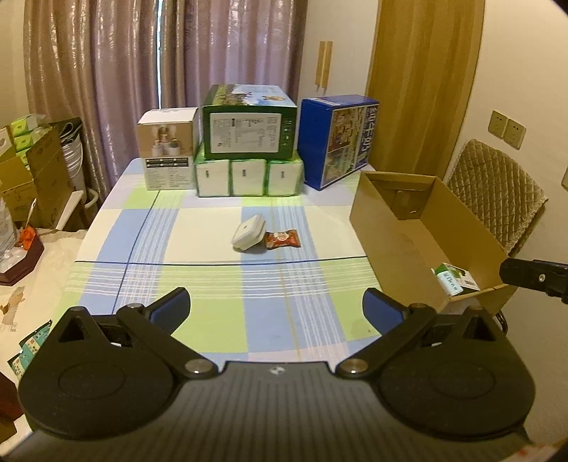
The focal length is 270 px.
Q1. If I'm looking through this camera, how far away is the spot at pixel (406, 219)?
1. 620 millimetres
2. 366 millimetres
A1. 1

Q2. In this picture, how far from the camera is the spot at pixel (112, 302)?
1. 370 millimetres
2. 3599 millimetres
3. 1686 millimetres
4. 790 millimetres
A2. 1

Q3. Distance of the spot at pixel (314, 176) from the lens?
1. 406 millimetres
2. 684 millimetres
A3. 2

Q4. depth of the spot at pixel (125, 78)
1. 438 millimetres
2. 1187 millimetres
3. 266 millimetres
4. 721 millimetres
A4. 2

